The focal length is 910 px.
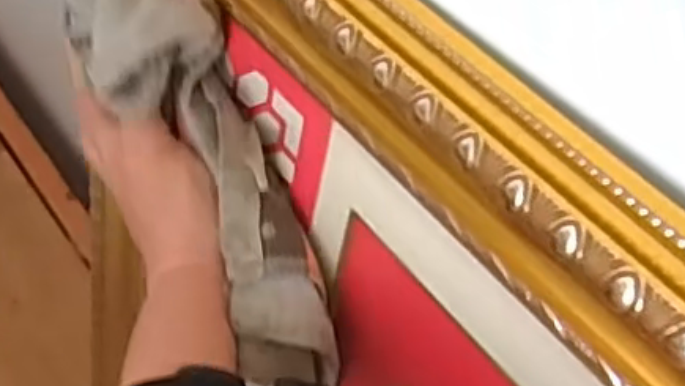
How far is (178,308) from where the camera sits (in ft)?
1.384

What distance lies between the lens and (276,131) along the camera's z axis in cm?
44.9

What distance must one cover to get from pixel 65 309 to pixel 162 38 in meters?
0.648

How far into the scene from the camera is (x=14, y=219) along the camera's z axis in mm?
1040

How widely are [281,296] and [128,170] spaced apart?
10.1 centimetres

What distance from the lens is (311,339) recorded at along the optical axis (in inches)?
17.30

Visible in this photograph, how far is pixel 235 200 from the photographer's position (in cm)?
43.4

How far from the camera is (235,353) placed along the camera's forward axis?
422mm

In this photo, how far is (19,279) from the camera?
1.014 meters

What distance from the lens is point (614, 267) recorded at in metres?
0.276

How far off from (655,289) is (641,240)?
1.6 cm

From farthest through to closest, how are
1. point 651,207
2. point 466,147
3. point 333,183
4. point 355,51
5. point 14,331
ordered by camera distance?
point 14,331 > point 333,183 > point 355,51 > point 466,147 > point 651,207

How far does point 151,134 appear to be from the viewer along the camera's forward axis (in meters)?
0.447

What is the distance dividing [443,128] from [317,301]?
0.155m

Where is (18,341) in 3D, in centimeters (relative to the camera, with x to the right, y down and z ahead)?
(-35.2, 16.1, 98.1)

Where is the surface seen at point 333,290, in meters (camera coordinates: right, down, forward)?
(-0.005, 0.048, 0.454)

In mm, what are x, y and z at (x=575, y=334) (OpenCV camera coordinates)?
(79, 48, 314)

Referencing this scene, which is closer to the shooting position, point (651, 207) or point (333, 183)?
point (651, 207)

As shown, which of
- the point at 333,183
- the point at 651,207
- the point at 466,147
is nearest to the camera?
the point at 651,207

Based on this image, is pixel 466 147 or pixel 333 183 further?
pixel 333 183

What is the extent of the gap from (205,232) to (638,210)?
0.716ft

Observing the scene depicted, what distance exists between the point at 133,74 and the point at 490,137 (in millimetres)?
190
